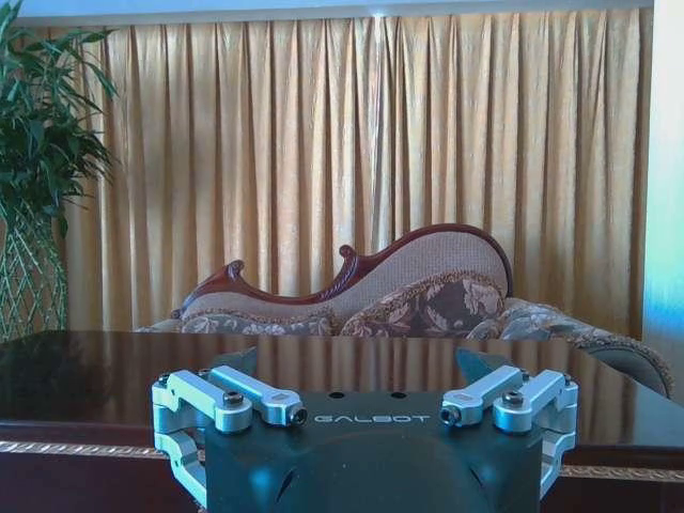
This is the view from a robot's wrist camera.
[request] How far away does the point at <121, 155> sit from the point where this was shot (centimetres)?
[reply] 270.1 cm from the camera.
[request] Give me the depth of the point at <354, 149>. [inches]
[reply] 102.0 in or so.
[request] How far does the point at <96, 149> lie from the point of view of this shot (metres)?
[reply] 2.197 m from the camera.
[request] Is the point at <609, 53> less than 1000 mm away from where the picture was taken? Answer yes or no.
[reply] no
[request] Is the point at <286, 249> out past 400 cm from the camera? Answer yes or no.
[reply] no
